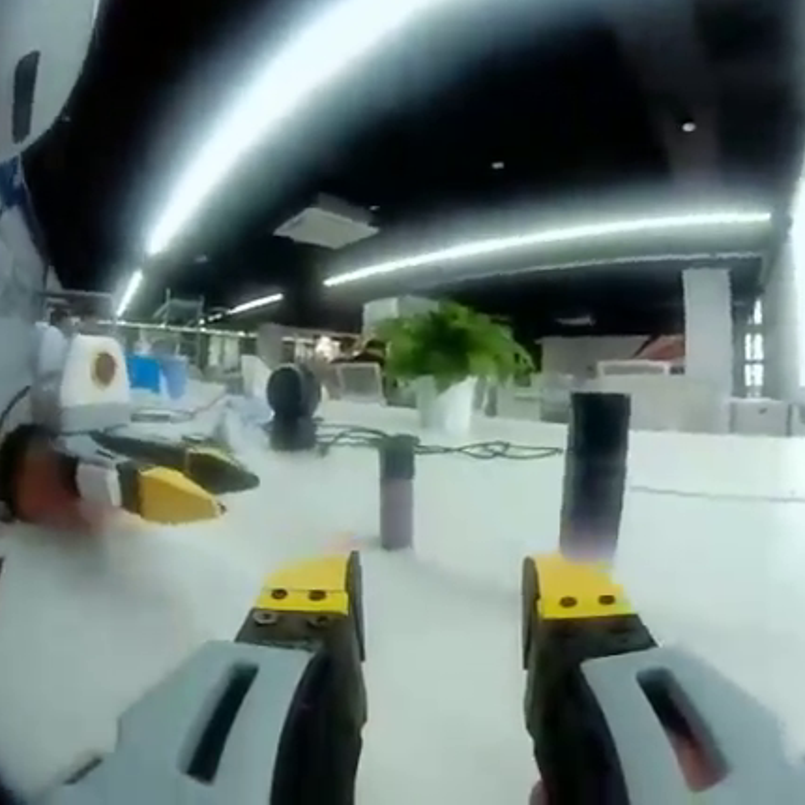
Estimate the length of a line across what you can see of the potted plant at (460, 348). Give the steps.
Actual size: about 25.0 cm
Opposite edges: (414, 385), (497, 321)
Size in the image = sqrt((497 - 414)^2 + (385 - 321)^2) = 105 px
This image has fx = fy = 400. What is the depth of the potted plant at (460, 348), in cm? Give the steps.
Distance = focal length * actual size / size in the image = 400 * 25.0 / 105 = 95.2 cm
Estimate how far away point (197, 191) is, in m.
2.869
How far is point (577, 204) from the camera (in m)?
3.397
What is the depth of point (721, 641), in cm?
12.1
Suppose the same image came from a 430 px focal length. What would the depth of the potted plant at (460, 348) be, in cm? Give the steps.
Distance = focal length * actual size / size in the image = 430 * 25.0 / 105 = 102.4 cm
